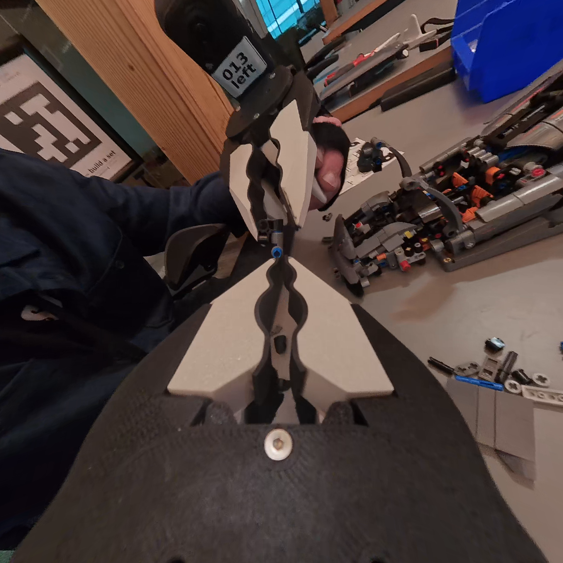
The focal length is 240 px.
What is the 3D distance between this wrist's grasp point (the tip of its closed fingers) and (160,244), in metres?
0.368

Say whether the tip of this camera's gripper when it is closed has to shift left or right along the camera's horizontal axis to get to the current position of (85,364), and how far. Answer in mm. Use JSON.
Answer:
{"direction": "left", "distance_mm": 242}

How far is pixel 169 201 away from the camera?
0.424 meters

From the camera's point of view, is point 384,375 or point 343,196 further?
point 343,196

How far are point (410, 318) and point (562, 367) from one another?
89mm

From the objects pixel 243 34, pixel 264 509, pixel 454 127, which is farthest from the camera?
pixel 454 127

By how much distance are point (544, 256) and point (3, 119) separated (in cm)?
94.8

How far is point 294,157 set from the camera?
0.153m

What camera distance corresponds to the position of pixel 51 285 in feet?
0.855

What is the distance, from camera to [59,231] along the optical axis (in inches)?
12.07

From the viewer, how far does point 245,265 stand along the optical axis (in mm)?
368

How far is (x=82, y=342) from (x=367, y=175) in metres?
0.476

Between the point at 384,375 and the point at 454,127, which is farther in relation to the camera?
the point at 454,127

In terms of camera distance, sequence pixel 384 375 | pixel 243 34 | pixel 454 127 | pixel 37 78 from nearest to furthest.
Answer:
pixel 384 375
pixel 243 34
pixel 454 127
pixel 37 78

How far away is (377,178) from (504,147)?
0.633 feet

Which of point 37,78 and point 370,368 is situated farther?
point 37,78

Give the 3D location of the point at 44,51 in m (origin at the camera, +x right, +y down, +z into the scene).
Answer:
(-2.870, -2.792, 2.863)

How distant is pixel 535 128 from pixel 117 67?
74.4cm

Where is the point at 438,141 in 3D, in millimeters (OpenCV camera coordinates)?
(232, -208, 350)

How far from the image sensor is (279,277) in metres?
0.131

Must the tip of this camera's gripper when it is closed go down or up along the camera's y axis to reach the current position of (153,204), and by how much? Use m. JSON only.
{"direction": "up", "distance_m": 0.118}

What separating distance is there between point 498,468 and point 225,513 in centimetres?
17.1

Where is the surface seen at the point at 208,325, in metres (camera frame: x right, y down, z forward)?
(-0.026, 0.016, 0.084)

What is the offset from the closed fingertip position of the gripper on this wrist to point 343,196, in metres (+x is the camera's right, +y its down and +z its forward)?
(0.102, -0.125, 0.235)

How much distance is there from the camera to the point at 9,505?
0.243m

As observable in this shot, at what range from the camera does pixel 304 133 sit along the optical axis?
0.509ft

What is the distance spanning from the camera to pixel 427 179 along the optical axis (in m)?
0.261
